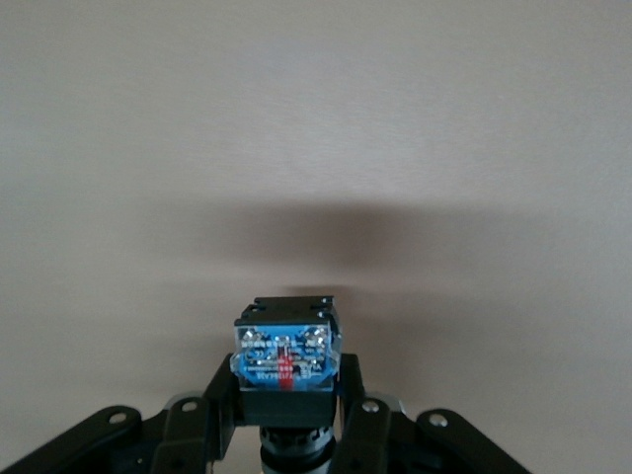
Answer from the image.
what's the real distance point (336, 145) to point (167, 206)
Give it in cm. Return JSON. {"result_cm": 9.0}
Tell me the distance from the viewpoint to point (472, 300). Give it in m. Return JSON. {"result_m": 0.188}
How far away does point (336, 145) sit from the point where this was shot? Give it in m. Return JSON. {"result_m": 0.183}
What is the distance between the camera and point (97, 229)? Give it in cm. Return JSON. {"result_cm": 19.6}
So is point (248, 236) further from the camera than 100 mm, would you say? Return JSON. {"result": true}
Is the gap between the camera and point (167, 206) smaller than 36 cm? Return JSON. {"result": true}
